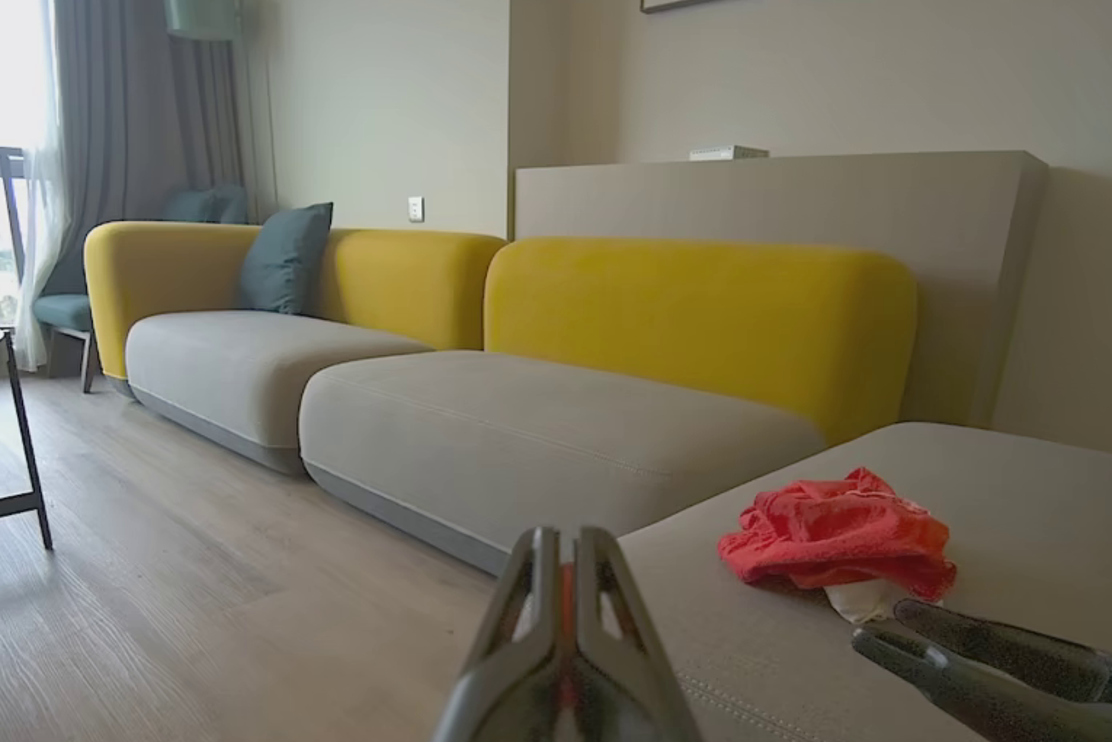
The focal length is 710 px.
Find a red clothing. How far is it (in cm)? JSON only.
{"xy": [829, 533], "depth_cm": 57.5}
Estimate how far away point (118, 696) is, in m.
1.008
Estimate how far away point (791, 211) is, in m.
1.645
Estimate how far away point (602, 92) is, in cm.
222.7
